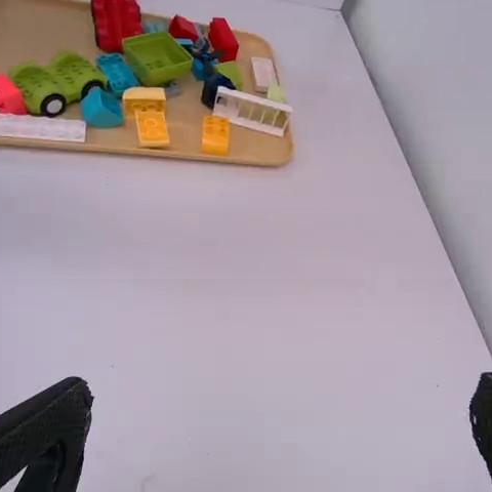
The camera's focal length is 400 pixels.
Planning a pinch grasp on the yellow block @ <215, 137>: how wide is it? approximately 31 millimeters
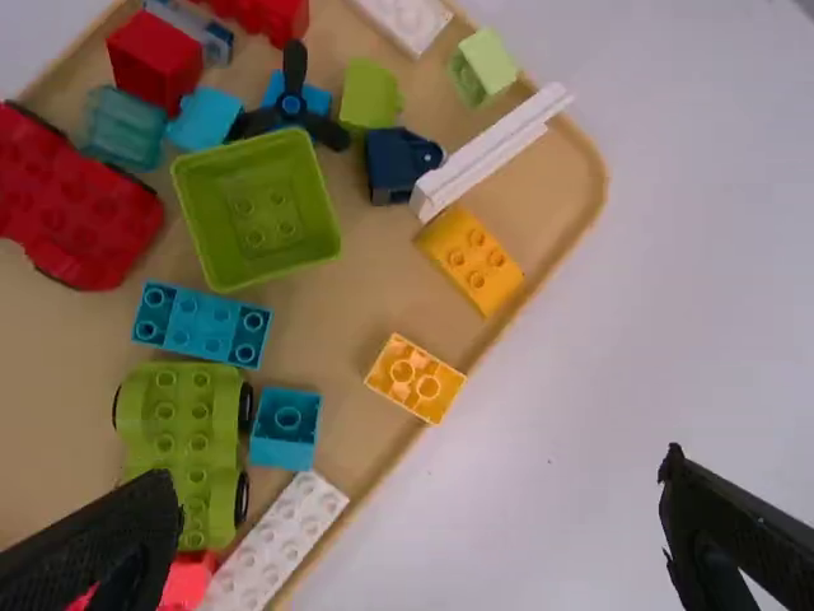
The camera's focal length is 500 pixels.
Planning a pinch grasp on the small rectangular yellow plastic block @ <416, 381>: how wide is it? approximately 31 millimeters
